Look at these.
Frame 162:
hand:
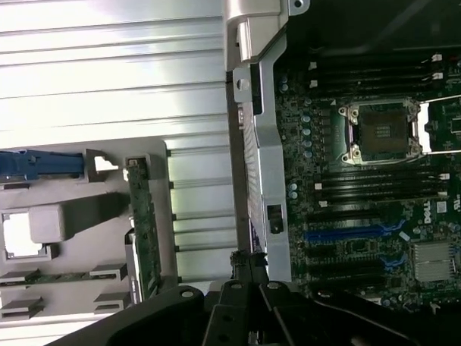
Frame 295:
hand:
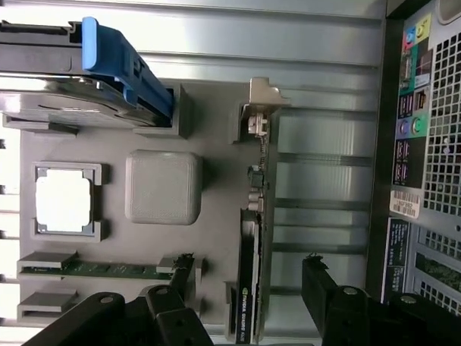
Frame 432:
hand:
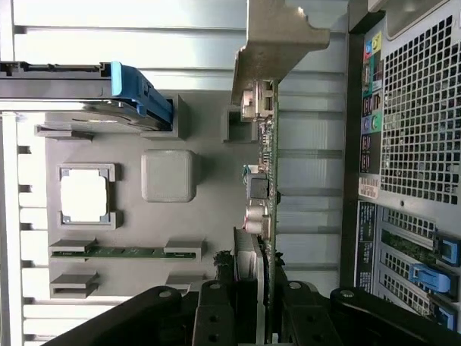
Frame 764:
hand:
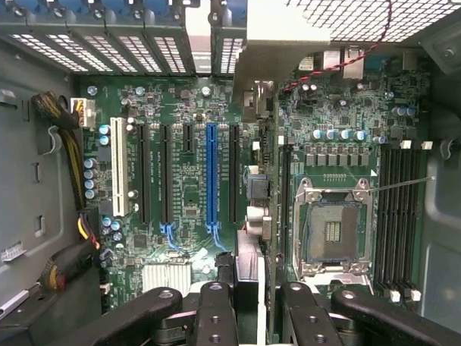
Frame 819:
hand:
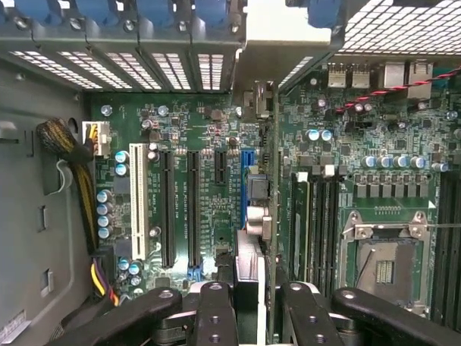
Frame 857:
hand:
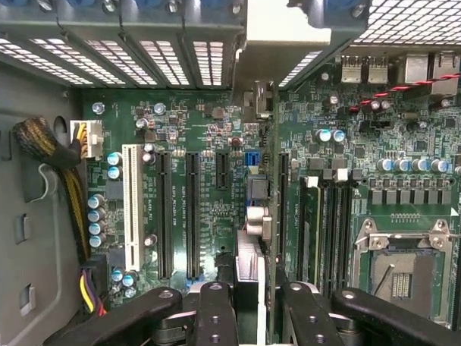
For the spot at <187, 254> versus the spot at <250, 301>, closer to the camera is the spot at <250, 301>.
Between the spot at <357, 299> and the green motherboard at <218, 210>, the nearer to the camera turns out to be the spot at <357, 299>.
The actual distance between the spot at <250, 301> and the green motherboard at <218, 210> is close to 102 mm.
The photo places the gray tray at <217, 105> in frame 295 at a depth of 254 mm.
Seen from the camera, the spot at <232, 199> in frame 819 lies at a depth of 234 mm.
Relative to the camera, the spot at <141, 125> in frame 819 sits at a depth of 217 mm.
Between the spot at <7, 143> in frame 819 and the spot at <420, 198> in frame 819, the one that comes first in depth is the spot at <7, 143> in frame 819.
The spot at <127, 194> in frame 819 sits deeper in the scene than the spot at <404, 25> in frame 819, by 81 mm.
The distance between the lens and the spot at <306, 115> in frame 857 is 211 mm.
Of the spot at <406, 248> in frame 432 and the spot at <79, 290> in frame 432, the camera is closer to the spot at <406, 248> in frame 432.
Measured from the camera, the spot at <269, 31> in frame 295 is 254 mm away.
